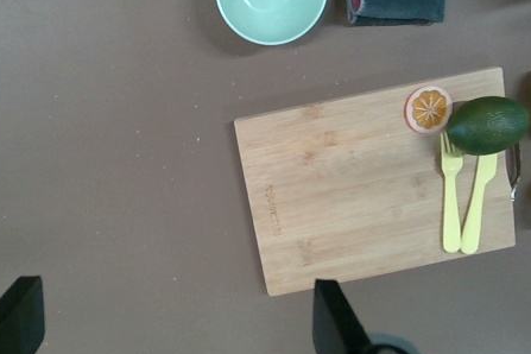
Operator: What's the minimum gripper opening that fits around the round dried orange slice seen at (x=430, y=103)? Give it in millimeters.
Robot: ~56 millimeters
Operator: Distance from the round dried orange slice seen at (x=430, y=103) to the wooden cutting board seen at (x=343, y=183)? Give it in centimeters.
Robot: ~14.0 centimeters
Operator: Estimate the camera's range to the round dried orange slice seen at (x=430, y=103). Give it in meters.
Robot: ~0.545 meters
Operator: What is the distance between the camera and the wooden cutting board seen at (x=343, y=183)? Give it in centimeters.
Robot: ~56.6 centimeters
